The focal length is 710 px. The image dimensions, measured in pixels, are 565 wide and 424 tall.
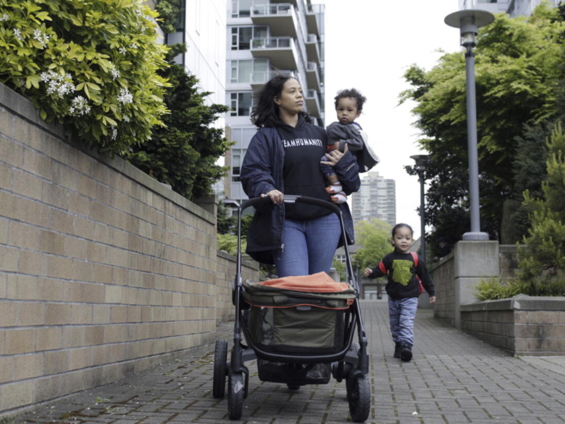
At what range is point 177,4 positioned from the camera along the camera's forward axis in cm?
2349

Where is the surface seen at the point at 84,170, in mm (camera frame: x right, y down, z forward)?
(-1454, -305, 5191)

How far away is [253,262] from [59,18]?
45.7ft

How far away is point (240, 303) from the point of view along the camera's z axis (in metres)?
4.28

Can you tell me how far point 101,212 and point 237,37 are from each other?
44167 mm

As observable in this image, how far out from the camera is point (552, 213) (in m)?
9.41

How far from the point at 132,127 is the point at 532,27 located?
21.6m

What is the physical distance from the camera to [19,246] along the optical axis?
4.18m

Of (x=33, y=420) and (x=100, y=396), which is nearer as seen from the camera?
(x=33, y=420)

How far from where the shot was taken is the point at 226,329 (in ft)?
39.5

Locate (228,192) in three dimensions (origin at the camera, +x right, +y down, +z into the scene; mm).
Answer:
(-2880, -1042, 37376)

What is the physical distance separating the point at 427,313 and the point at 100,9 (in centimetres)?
1601

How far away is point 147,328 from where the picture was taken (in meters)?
6.58

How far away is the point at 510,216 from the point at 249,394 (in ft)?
50.5

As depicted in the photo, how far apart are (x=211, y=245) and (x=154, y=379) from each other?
386cm

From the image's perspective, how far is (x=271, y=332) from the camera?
4.02 metres

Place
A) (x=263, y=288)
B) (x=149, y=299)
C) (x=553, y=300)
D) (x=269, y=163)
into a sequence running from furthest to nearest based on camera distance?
(x=553, y=300)
(x=149, y=299)
(x=269, y=163)
(x=263, y=288)

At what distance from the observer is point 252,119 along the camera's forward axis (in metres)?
5.11

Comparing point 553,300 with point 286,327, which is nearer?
point 286,327

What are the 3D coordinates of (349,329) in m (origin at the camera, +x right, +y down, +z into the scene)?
(0.40, 0.70, 4.22)

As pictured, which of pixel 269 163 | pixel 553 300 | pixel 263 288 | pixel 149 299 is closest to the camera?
pixel 263 288

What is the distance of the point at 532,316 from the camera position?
7974mm

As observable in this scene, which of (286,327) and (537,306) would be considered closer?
(286,327)
